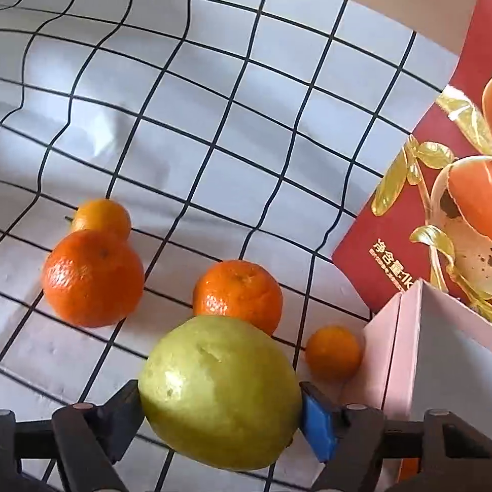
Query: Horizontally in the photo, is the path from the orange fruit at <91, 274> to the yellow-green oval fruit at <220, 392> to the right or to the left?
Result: Right.
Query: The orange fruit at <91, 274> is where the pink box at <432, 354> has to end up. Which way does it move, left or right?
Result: Left.
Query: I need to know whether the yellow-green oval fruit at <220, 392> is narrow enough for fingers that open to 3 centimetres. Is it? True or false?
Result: False.
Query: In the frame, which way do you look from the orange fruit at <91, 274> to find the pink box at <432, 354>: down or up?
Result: Down.
